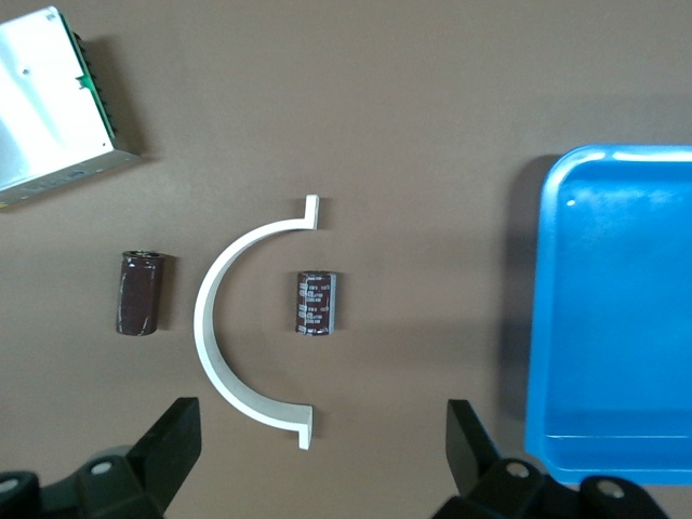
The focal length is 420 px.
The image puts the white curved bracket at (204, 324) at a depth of 0.321 metres.
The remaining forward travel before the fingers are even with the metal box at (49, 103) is 0.131 metres.
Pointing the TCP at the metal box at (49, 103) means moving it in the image up.
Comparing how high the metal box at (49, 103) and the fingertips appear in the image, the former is higher.
